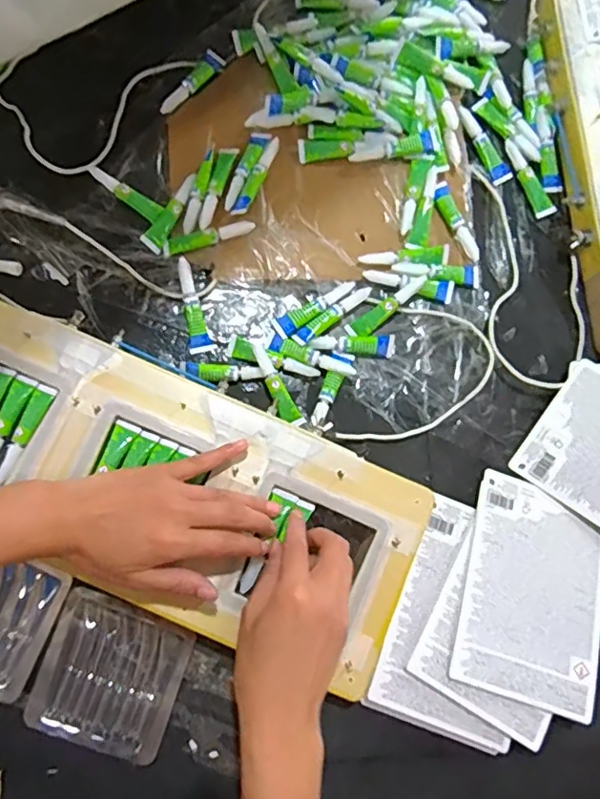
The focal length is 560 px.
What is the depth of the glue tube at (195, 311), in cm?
48.5
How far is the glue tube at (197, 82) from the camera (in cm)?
52.9
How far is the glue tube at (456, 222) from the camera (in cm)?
51.4
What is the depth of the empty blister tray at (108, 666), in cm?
43.4
